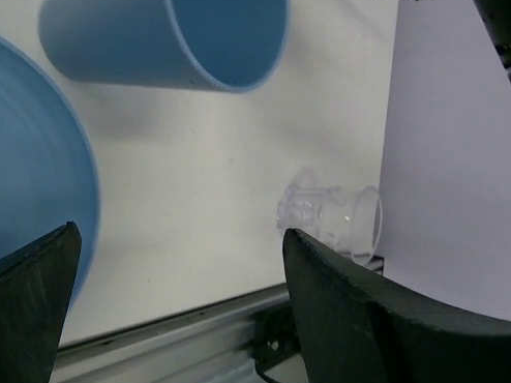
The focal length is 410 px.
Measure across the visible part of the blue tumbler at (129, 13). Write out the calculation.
Physical span: about 14.3 cm
Edge pixels: (40, 13), (289, 13)
Span in the image = 289 - 40 = 249 px
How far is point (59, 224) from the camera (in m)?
0.254
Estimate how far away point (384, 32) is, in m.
0.638
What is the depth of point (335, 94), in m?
0.532
